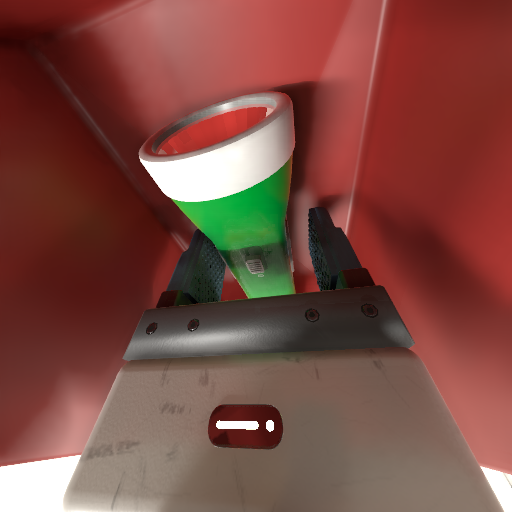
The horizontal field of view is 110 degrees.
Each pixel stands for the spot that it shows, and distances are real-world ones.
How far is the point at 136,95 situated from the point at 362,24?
0.097 metres

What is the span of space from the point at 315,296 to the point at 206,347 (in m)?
0.042

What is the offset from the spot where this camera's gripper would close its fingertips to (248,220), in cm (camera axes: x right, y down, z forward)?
(-0.7, -0.1, -6.0)

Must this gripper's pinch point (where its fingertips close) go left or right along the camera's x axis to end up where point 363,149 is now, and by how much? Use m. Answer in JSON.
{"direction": "right", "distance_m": 0.054}

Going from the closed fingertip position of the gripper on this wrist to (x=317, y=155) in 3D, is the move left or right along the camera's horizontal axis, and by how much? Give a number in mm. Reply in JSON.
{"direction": "right", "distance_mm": 30}

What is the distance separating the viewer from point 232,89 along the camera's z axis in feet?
0.266

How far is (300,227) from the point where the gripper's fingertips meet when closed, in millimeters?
33

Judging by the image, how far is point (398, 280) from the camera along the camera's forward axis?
8.8 centimetres

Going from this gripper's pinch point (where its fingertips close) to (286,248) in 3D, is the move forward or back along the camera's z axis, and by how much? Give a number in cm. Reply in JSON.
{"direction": "back", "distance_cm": 2.8}

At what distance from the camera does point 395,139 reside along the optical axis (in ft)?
0.241

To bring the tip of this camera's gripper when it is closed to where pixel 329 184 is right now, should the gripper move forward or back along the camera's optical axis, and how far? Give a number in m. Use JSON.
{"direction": "back", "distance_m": 0.018}

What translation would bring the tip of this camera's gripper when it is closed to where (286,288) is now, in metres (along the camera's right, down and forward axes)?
(0.018, 0.037, 0.003)

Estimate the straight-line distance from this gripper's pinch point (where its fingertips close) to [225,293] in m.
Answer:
0.107

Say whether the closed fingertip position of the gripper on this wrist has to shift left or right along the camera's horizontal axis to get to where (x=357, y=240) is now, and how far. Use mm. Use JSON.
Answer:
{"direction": "right", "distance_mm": 68}

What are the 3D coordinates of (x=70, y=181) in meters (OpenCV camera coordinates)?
(-0.083, -0.033, 0.080)

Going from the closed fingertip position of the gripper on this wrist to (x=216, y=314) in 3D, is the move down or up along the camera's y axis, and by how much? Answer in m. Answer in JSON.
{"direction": "down", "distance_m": 0.035}

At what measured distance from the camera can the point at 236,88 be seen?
8.1 centimetres

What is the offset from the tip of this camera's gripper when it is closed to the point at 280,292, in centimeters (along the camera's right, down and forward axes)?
(1.5, 4.1, 0.7)

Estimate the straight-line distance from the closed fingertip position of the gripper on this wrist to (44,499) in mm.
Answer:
2544

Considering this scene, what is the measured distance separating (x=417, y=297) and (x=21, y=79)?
0.592 feet
